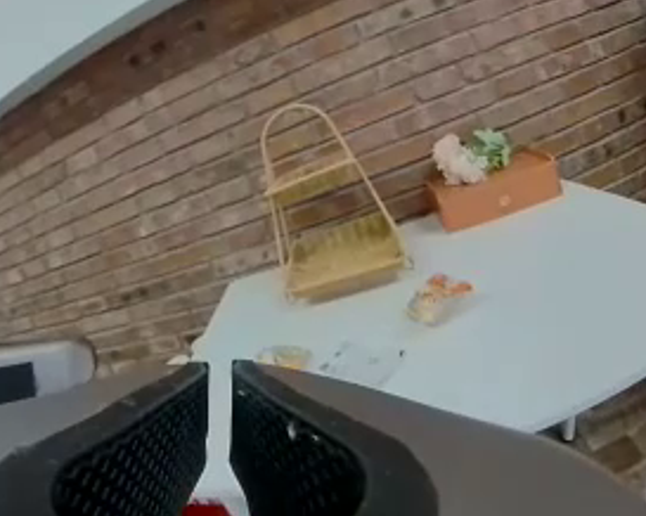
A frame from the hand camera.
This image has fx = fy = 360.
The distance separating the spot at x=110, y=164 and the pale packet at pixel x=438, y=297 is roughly 82 cm.
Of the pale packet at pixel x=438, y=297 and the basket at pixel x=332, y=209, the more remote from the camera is the basket.
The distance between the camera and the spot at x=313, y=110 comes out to 77 cm.
